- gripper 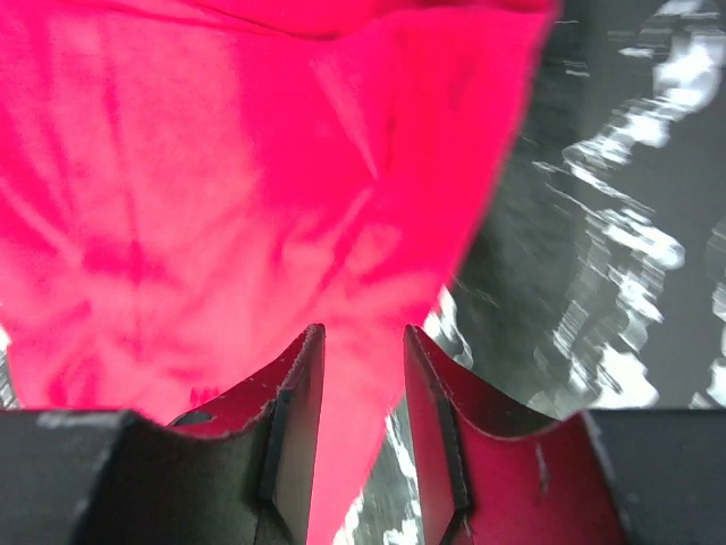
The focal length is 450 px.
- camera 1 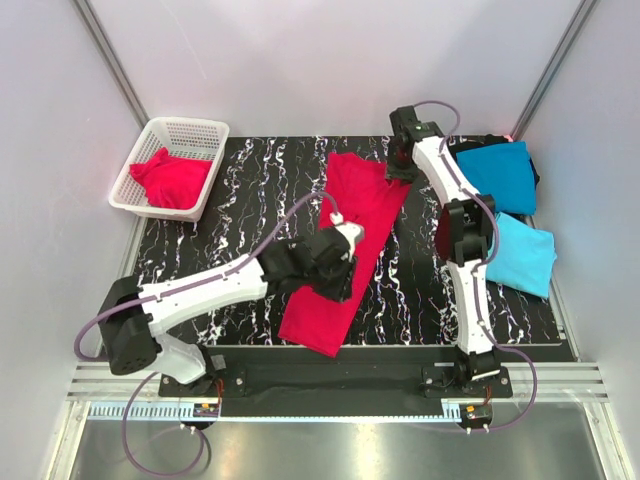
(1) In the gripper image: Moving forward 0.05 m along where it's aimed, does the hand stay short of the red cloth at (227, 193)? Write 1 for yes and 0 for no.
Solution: 1
